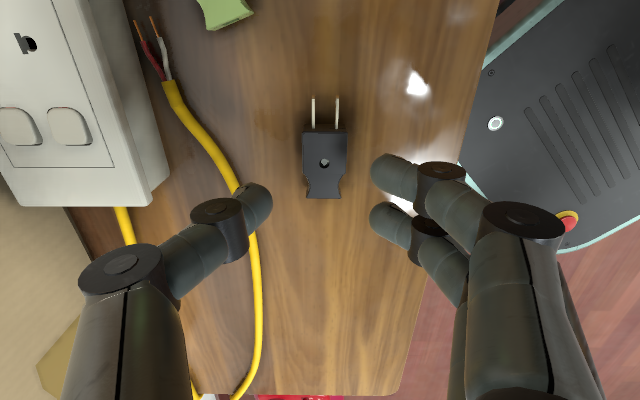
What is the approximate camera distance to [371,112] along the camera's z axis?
0.163m

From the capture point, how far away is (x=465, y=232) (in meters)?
0.080

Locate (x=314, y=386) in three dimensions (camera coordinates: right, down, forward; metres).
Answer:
(-0.006, 0.194, 0.300)

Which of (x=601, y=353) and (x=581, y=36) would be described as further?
(x=601, y=353)

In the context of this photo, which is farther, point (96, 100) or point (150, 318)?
point (96, 100)

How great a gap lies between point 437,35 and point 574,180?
0.467 metres

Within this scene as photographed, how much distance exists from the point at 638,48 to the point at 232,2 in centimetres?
51.6

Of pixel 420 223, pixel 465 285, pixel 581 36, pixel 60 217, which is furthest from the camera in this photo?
pixel 581 36

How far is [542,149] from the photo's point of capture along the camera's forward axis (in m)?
0.433

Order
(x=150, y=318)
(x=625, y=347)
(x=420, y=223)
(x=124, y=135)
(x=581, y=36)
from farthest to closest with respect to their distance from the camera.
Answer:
(x=625, y=347) > (x=581, y=36) > (x=124, y=135) > (x=420, y=223) > (x=150, y=318)

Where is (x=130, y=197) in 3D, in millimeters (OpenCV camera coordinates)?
(-99, -1, 150)

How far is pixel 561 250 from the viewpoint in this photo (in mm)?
527

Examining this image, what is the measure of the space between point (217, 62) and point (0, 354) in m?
0.191

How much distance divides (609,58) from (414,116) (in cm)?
40.5

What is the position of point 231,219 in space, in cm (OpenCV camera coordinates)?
(-3.1, 0.7, 10.0)

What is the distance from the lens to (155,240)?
0.208 m

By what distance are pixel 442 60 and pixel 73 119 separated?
179 millimetres

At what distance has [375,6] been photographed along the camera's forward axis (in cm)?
13.9

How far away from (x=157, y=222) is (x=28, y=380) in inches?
4.31

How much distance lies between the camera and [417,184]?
0.103 metres

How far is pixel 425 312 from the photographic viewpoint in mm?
975

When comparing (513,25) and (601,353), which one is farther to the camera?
(601,353)

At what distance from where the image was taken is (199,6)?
0.139 meters
